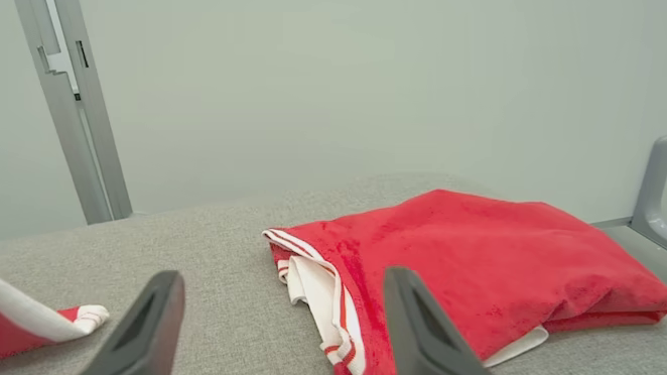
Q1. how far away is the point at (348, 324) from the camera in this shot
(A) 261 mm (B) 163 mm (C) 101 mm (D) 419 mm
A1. A

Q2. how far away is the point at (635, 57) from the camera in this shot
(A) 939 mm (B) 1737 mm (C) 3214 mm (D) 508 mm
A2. A

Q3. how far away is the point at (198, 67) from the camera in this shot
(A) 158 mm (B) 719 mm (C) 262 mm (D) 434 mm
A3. B

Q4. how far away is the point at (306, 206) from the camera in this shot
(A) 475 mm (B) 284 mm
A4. A

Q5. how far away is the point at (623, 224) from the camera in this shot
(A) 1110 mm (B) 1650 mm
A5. A

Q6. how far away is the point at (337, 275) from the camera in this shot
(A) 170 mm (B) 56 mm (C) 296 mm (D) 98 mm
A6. C

